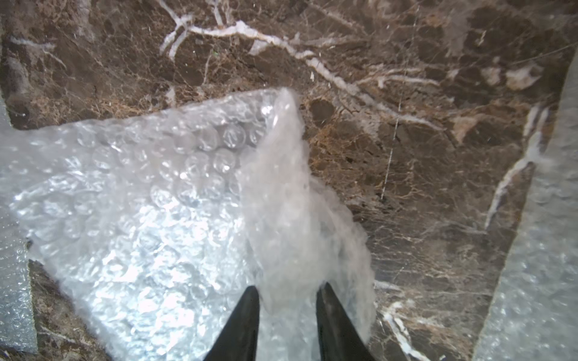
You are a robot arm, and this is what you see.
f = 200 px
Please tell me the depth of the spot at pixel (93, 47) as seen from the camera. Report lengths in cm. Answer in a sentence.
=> The depth is 16.0 cm.
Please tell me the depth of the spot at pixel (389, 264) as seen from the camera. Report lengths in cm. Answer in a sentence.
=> The depth is 14.3 cm.
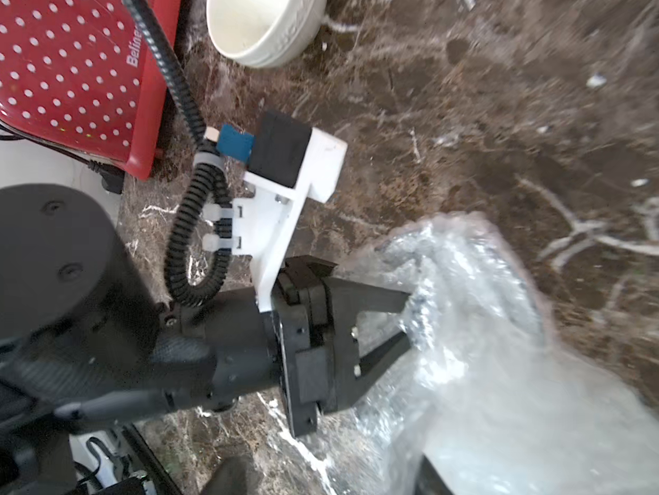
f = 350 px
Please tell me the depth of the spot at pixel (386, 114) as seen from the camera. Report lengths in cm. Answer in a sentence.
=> The depth is 27.8 cm.
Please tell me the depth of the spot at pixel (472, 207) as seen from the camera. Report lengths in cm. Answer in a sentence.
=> The depth is 23.4 cm.
